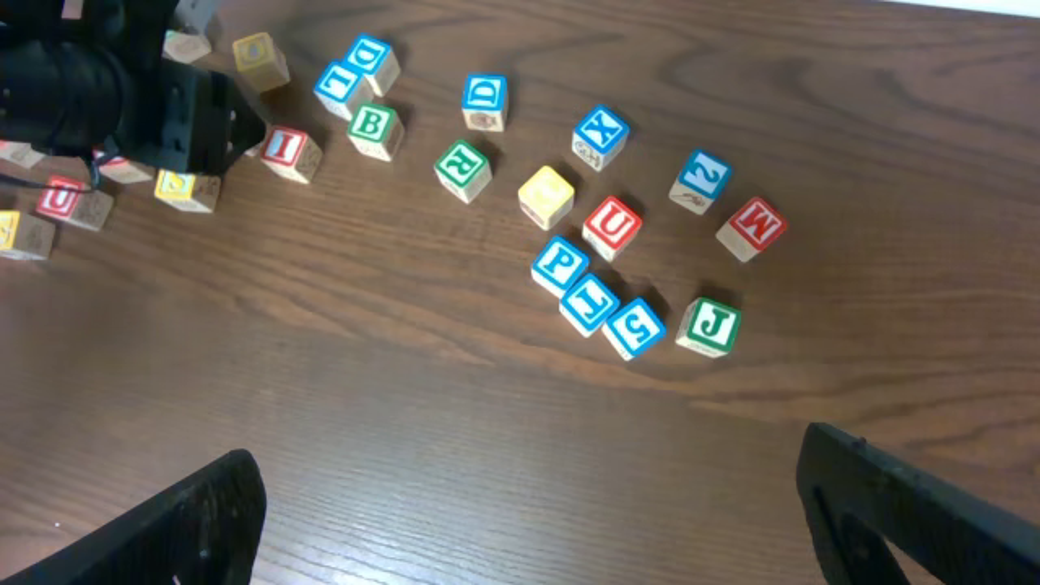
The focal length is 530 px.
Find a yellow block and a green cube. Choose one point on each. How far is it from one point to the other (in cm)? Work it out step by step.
Yellow block: pixel (546, 192), depth: about 37.6 cm
Green cube: pixel (709, 327), depth: about 34.7 cm
Offset in the image plane: about 14.1 cm
Depth offset = 37.6 - 34.7 = 2.9 cm
Total distance = sqrt(offset in the image plane^2 + depth offset^2) = sqrt(14.1^2 + 2.9^2) = 14.4 cm
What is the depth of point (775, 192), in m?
0.396
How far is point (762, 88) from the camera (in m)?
0.416
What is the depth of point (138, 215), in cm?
42.8
